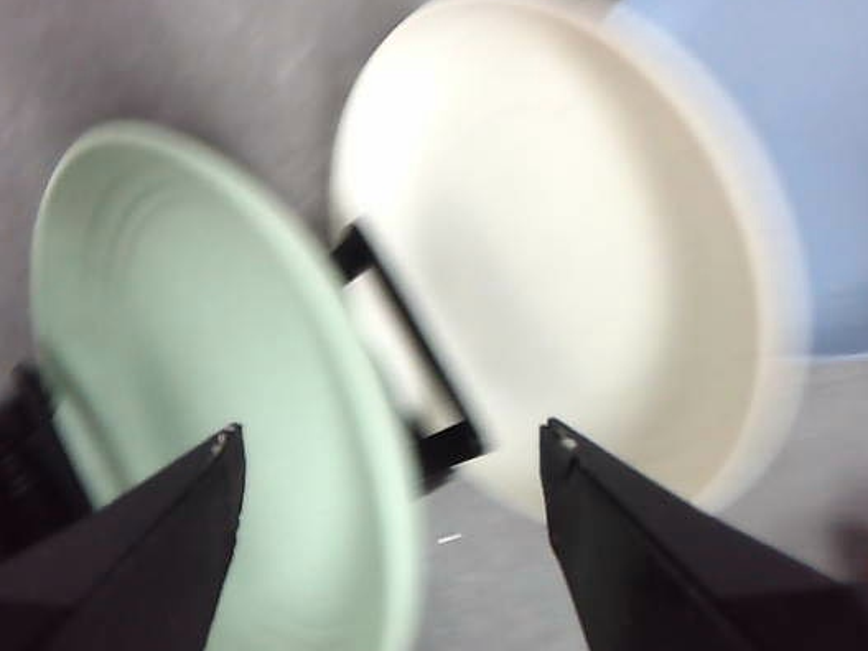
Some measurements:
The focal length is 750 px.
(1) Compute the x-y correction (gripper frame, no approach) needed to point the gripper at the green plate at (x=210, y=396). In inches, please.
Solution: 2.6 inches to the left, 2.3 inches down
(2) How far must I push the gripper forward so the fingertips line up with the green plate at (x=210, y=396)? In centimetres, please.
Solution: 12.6 centimetres
